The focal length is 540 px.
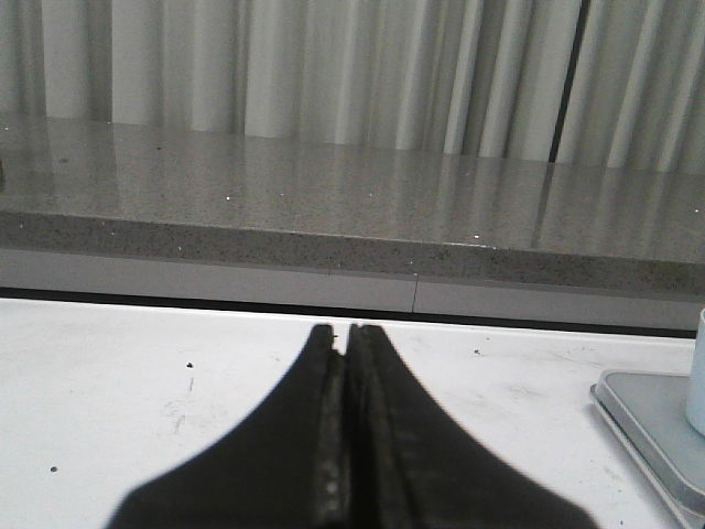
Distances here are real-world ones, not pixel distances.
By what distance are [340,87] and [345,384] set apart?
1065mm

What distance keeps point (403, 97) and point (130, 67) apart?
549 mm

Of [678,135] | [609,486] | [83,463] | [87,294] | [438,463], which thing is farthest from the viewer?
[678,135]

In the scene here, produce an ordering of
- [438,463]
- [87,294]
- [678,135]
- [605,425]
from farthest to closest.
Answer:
[678,135] → [87,294] → [605,425] → [438,463]

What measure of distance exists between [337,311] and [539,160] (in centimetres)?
77.3

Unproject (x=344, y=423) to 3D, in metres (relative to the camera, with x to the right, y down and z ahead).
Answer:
(-0.002, 0.033, 0.097)

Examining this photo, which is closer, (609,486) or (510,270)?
(609,486)

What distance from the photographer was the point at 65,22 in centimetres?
104.3

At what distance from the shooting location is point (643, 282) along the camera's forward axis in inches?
23.60

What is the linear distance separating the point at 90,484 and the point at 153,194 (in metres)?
0.378

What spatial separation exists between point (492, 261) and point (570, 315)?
0.120 m

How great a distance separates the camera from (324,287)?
59.6cm

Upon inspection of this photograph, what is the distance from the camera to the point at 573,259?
1.921ft

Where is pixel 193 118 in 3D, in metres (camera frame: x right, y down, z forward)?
(-0.326, -0.247, 1.105)

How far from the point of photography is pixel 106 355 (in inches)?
19.13

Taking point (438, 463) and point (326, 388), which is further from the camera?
point (326, 388)

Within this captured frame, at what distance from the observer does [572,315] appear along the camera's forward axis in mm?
619

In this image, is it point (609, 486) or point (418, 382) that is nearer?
point (418, 382)

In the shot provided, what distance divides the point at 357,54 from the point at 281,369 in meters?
0.789

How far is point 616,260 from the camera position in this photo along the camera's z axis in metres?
0.588

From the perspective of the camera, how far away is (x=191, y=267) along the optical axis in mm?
578

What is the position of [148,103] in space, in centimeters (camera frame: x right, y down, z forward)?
(-41.7, -27.8, 110.6)

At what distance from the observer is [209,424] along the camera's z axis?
409 millimetres
